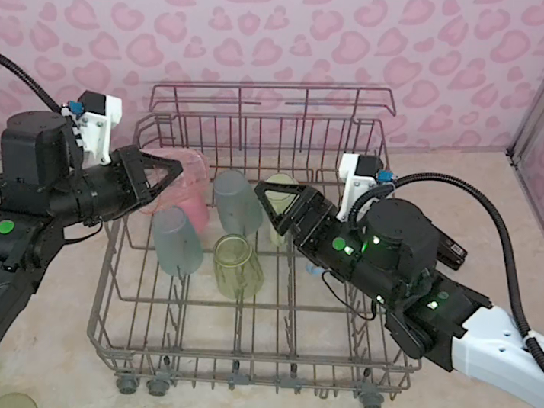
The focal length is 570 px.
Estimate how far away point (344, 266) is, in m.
0.646
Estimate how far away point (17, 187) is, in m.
0.555
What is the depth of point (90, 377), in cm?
91.0
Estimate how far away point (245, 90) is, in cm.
113.8
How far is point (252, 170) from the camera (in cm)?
119.2
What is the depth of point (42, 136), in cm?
54.5
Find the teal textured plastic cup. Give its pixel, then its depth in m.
(239, 210), 1.011 m
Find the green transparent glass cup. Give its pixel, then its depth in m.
(239, 276), 0.995 m
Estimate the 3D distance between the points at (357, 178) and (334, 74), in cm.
48.5
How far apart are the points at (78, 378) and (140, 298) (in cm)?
16.1
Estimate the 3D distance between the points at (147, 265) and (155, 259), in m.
0.020
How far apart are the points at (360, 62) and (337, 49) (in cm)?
5.5
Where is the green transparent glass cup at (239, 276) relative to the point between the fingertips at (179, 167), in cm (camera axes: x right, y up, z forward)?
8.6, -17.3, 27.6
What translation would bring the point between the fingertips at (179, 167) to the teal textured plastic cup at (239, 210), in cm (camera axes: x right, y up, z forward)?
8.7, -5.7, 29.3
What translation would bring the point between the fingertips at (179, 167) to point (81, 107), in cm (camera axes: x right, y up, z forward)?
-10.9, 6.6, -5.9
